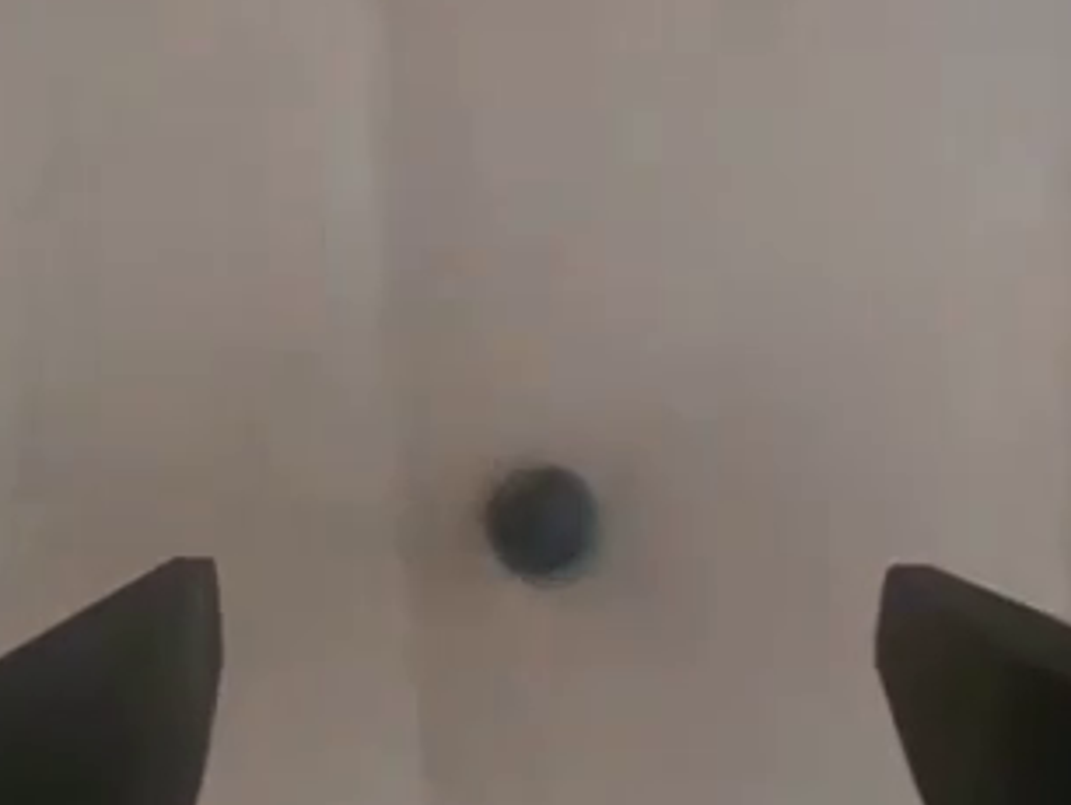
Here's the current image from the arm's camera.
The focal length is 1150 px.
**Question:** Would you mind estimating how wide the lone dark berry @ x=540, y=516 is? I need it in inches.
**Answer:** 0.6 in

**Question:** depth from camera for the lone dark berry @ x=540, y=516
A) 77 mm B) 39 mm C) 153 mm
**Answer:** C) 153 mm

